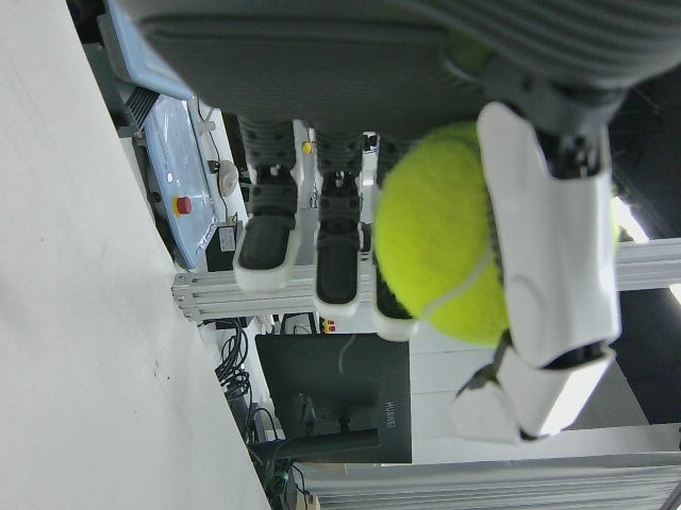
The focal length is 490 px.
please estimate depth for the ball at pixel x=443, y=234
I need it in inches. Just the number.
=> 4.3
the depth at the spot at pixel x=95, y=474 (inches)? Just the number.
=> 17.3
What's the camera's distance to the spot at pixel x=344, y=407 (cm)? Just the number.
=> 113.7
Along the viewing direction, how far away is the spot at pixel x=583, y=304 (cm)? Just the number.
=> 8.2
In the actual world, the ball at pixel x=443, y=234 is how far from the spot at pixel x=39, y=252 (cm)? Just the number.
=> 38.2
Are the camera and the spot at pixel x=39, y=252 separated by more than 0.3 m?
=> Yes.
